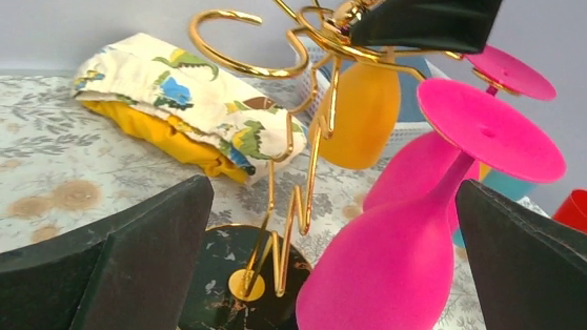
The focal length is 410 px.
The flower-printed table cover at (74, 171) sits on which side of the fingers, left or right?
Answer: Hmm, left.
How far must I push the gripper forward so the fingertips line up with the flower-printed table cover at (74, 171)? A rough figure will do.
Answer: Close to 0.18 m.
